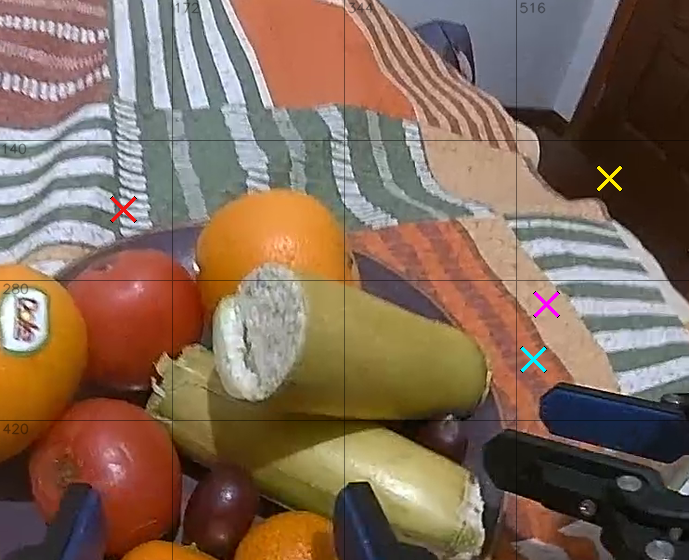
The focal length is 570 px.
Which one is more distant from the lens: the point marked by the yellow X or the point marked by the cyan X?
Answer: The point marked by the yellow X.
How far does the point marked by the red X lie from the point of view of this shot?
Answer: 0.269 metres.
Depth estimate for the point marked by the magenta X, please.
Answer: 0.292 metres.
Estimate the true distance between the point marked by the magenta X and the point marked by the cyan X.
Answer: 0.046 metres.
